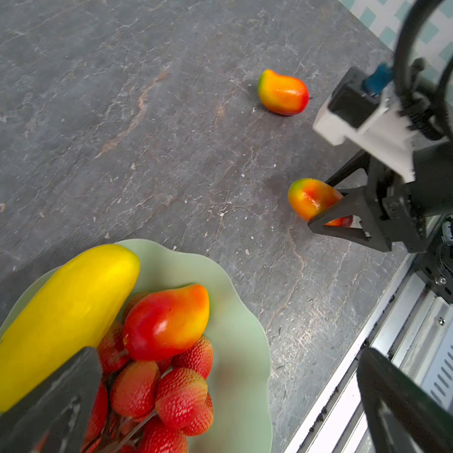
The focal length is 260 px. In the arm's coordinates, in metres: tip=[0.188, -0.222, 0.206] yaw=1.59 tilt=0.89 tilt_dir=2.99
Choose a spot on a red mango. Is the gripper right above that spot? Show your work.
Red mango: at (169, 318)
Going straight down, the gripper lands at: (189, 349)
Error right in the image ≈ -0.019 m
Error up in the image ≈ 0.021 m
Image right, in the arm's axes = (cos(yaw), sin(yaw)) = (cos(1.59), sin(1.59)) = (-0.019, 1.000)
Image up, in the arm's axes = (-sin(yaw), cos(yaw)) = (-1.000, -0.019)
Move = error right * image right + error up * image up = -0.019 * (-0.019, 1.000) + 0.021 * (-1.000, -0.019) = (-0.021, -0.019) m
New position = tip + move = (0.188, -0.222) + (-0.021, -0.019) = (0.167, -0.241) m
Length of the move = sqrt((-0.021)^2 + (-0.019)^2) = 0.028 m
Lined up (within 0.02 m)? 0.028 >= 0.02, so no
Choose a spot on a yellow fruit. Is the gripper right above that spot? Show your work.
Yellow fruit: at (63, 323)
Going straight down, the gripper lands at: (189, 349)
Error right in the image ≈ -0.086 m
Error up in the image ≈ 0.017 m
Image right, in the arm's axes = (cos(yaw), sin(yaw)) = (cos(1.59), sin(1.59)) = (-0.019, 1.000)
Image up, in the arm's axes = (-sin(yaw), cos(yaw)) = (-1.000, -0.019)
Move = error right * image right + error up * image up = -0.086 * (-0.019, 1.000) + 0.017 * (-1.000, -0.019) = (-0.015, -0.086) m
New position = tip + move = (0.188, -0.222) + (-0.015, -0.086) = (0.173, -0.308) m
Length of the move = sqrt((-0.015)^2 + (-0.086)^2) = 0.087 m
Lined up (within 0.02 m)? 0.087 >= 0.02, so no
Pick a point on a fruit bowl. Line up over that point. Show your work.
Fruit bowl: at (239, 435)
Going straight down, the gripper lands at: (189, 349)
Error right in the image ≈ 0.046 m
Error up in the image ≈ -0.062 m
Image right, in the arm's axes = (cos(yaw), sin(yaw)) = (cos(1.59), sin(1.59)) = (-0.019, 1.000)
Image up, in the arm's axes = (-sin(yaw), cos(yaw)) = (-1.000, -0.019)
Move = error right * image right + error up * image up = 0.046 * (-0.019, 1.000) + (-0.062) * (-1.000, -0.019) = (0.061, 0.047) m
New position = tip + move = (0.188, -0.222) + (0.061, 0.047) = (0.249, -0.175) m
Length of the move = sqrt(0.061^2 + 0.047^2) = 0.077 m
Lined up before the move (within 0.02 m)? 0.077 >= 0.02, so no
